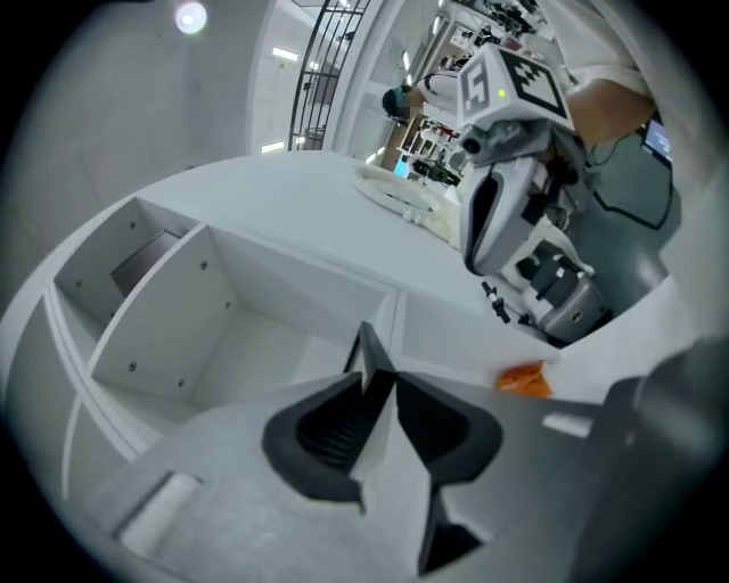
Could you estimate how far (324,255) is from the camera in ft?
0.76

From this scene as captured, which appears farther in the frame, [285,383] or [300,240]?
[300,240]

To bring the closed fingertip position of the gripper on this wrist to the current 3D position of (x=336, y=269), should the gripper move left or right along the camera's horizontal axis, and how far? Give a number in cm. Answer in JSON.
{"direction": "left", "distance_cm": 5.0}

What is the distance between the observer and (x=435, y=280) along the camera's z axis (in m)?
0.69

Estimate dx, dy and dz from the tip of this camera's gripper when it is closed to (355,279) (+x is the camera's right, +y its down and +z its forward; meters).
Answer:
(-0.024, -0.068, 0.115)

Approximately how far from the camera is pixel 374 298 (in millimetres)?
242

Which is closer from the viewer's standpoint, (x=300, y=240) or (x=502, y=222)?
(x=502, y=222)

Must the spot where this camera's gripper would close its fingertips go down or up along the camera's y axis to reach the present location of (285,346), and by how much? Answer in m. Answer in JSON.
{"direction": "down", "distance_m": 0.075}

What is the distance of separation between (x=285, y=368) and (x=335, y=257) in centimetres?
27.3

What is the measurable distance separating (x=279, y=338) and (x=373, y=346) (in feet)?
1.09

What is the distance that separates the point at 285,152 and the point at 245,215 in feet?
3.72

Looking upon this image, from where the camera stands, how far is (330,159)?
1.28m

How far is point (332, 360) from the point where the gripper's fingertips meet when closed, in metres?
0.30

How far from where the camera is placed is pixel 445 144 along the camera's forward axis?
369.3 centimetres

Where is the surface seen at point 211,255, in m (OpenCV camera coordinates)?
(-0.264, -0.059, 0.227)

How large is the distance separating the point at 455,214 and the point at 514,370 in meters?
0.98

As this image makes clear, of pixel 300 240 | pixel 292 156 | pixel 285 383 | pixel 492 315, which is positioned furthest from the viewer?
pixel 292 156

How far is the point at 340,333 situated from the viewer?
0.36m

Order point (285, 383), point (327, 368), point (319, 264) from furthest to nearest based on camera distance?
point (327, 368), point (285, 383), point (319, 264)

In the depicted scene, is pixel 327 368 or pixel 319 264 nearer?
pixel 319 264

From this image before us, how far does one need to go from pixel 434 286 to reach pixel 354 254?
0.34 m

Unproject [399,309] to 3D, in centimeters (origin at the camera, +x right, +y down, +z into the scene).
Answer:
(4.0, 2.4, 22.0)

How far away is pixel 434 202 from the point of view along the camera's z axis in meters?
1.19

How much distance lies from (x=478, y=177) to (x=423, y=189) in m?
1.40

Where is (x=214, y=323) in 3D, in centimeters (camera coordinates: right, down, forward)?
(-32.1, 7.0, 28.6)

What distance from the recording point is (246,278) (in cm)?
28.1

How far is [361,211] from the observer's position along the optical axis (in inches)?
32.99
